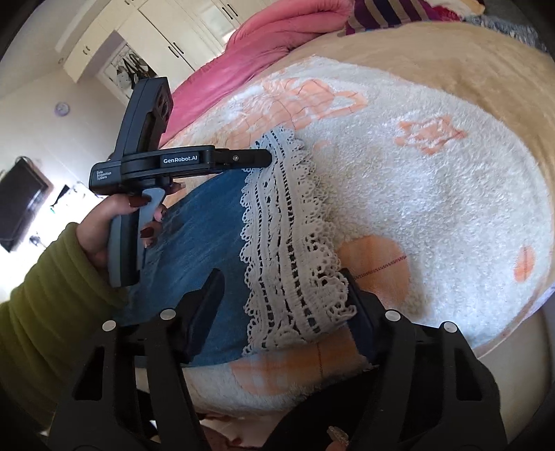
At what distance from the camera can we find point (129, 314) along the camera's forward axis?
211 millimetres

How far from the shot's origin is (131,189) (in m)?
0.15

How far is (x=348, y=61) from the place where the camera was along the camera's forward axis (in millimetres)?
328

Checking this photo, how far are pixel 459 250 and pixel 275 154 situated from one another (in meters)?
0.16

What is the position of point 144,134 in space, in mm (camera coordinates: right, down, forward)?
(-114, -75, 147)

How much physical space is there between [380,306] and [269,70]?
0.88 m

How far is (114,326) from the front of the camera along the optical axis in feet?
0.19

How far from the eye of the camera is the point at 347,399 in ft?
0.26

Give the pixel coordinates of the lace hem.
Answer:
(277, 236)

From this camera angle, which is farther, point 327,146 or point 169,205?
point 169,205

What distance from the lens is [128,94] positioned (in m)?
2.33

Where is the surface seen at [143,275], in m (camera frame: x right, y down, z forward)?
(-0.178, 0.071, 0.238)

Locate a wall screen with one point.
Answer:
(20,205)

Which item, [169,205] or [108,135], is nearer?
[169,205]

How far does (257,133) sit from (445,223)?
279 millimetres

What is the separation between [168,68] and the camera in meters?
1.88

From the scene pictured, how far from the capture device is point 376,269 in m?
0.11

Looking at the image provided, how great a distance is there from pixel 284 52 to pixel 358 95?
0.86 m

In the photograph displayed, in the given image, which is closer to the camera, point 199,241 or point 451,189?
point 451,189

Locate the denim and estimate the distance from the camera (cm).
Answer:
(205, 226), 20.9 cm
